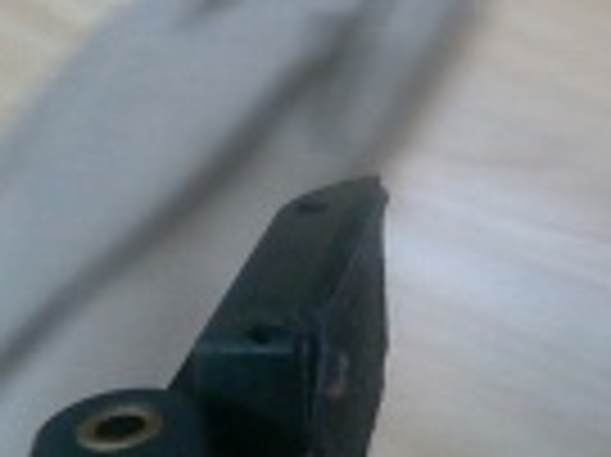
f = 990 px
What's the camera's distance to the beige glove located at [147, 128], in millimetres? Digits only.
205
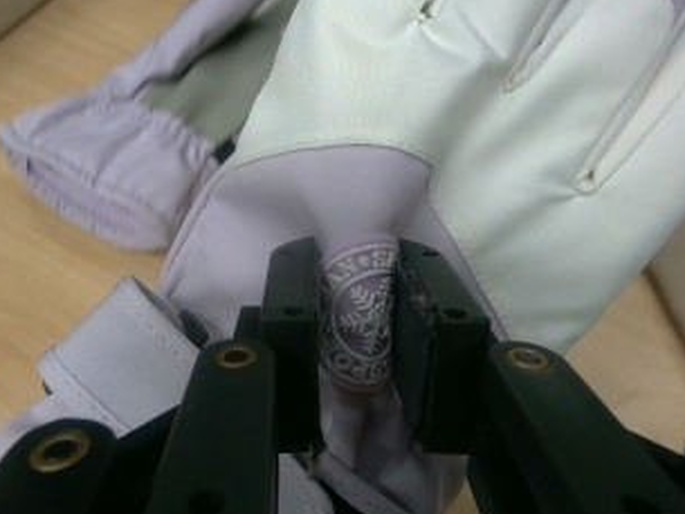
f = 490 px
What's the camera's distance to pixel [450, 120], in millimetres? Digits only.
103
